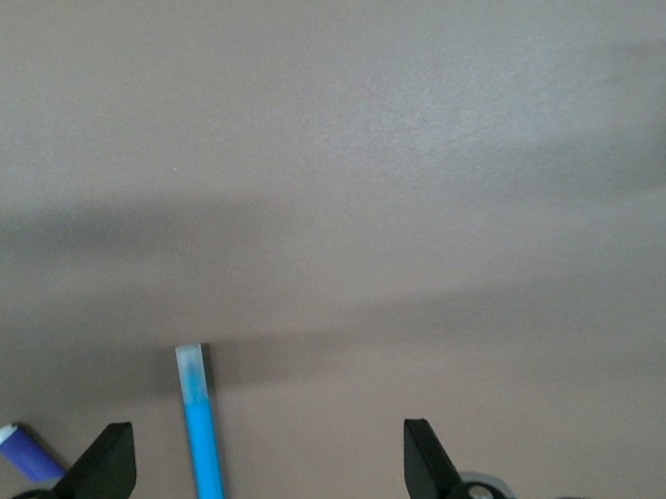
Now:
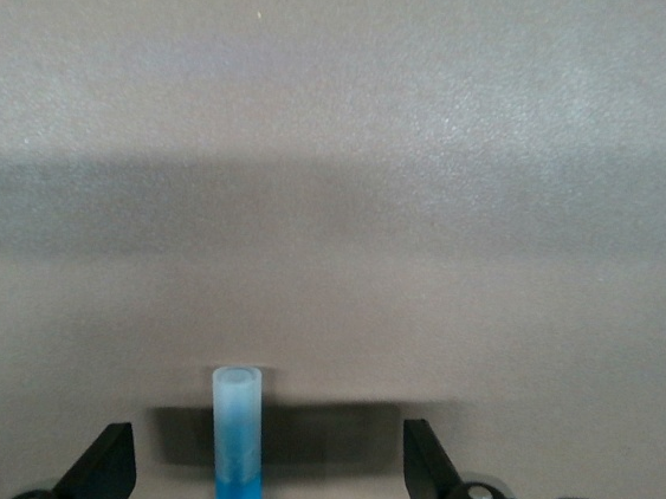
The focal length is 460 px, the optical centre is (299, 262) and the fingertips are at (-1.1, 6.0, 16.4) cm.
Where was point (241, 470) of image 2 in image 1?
[196, 396]
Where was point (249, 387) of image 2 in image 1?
[194, 352]
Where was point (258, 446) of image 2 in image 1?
[205, 383]
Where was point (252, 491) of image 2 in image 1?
[204, 407]
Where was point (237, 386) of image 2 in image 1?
[188, 352]
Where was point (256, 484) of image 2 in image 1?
[205, 404]
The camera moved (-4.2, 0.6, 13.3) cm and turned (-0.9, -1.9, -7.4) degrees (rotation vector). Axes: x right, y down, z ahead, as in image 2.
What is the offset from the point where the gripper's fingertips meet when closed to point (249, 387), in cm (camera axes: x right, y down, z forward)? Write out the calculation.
In image 1: (194, 352)
Lens distortion: too large to triangulate
Depth ≈ 14.6 cm
Right of the camera = (x − centre x) × depth / focal length = (249 − 299) × 14.6 / 460 = -1.6 cm
Down from the camera = (y − centre y) × depth / focal length = (387 − 262) × 14.6 / 460 = 4.0 cm
From the fingertips = (right, down, depth) − fingertips = (-1.6, 4.0, 14.6) − (-1.1, 6.0, 16.4) = (-0.5, -2.0, -1.8) cm
Would closing now pinch that exact spot? no
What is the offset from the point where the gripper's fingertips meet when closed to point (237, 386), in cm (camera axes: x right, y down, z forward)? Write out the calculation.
In image 1: (188, 352)
Lens distortion: too large to triangulate
Depth ≈ 14.5 cm
Right of the camera = (x − centre x) × depth / focal length = (237 − 299) × 14.5 / 460 = -2.0 cm
Down from the camera = (y − centre y) × depth / focal length = (386 − 262) × 14.5 / 460 = 3.9 cm
From the fingertips = (right, down, depth) − fingertips = (-2.0, 3.9, 14.5) − (-1.1, 6.0, 16.4) = (-0.9, -2.1, -1.9) cm
Would closing now pinch that exact spot? no
